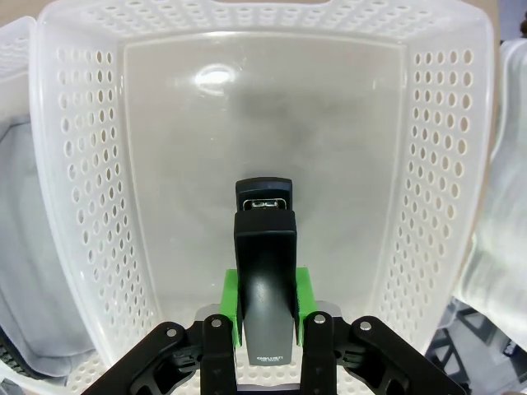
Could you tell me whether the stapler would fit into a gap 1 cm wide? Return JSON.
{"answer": false}
